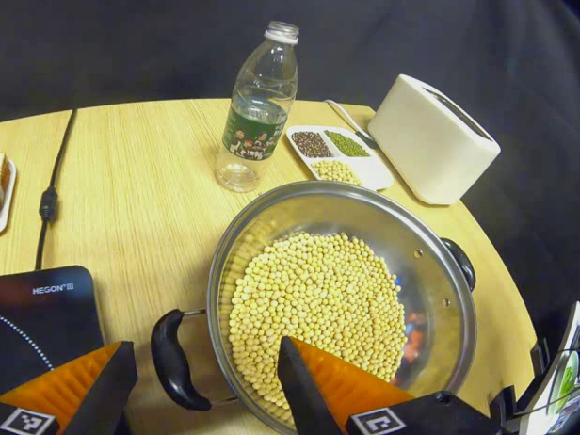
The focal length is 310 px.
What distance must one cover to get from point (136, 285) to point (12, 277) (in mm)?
103

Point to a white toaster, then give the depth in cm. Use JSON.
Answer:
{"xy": [432, 139], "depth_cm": 40.3}

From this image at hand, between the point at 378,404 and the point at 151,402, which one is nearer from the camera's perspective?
the point at 378,404

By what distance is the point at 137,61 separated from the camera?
0.399m

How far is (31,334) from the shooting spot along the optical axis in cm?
12.1

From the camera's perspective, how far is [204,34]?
1.354 ft

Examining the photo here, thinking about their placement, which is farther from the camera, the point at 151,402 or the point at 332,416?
the point at 151,402

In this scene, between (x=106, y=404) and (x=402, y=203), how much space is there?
0.429m

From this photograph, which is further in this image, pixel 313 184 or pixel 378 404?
pixel 313 184

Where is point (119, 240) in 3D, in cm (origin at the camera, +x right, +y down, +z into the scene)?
(-15.1, 2.4, 23.6)

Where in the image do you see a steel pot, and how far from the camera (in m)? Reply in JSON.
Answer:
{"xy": [428, 254], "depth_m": 0.272}

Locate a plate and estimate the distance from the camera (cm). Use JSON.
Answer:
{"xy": [2, 215], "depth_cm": 18.7}

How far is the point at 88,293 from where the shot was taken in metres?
0.159

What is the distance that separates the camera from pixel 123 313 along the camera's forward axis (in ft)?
0.644

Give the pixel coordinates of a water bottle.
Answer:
(262, 107)

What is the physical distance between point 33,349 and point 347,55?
2.358ft

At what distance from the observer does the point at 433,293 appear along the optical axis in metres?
0.266

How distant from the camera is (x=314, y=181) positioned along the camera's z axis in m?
0.272

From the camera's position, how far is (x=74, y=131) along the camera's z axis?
31.2cm

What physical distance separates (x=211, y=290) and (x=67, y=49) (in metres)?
0.477

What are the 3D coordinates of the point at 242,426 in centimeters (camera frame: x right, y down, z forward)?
(-2.0, 17.4, 17.0)
